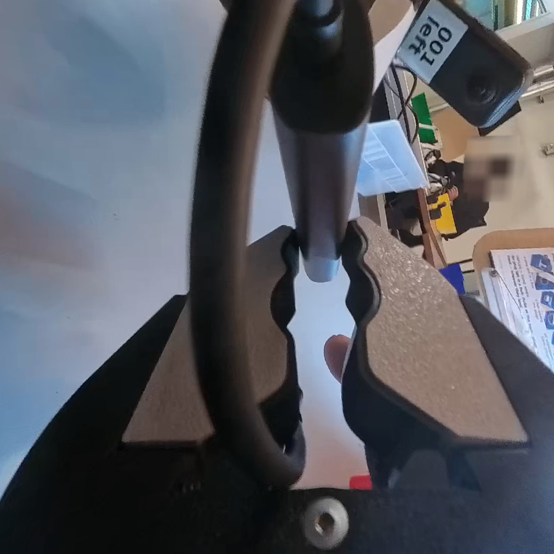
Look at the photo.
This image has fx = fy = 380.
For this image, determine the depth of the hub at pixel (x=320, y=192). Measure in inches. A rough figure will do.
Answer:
3 in.
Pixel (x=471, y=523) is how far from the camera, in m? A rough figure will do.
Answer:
0.05 m.
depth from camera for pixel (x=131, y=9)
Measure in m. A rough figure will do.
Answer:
0.20 m.
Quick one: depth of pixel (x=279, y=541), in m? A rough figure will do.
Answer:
0.05 m.
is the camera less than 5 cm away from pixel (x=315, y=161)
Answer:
Nope.
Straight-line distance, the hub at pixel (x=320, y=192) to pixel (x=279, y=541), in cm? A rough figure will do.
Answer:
6 cm.
